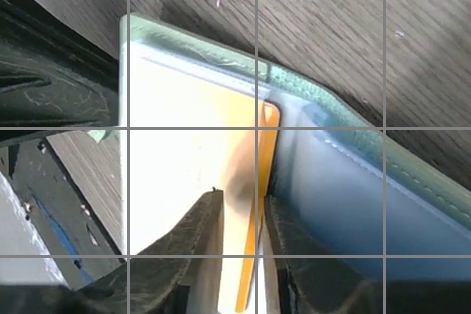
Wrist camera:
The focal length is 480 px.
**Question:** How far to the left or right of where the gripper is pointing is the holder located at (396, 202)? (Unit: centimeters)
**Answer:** 3.8 right

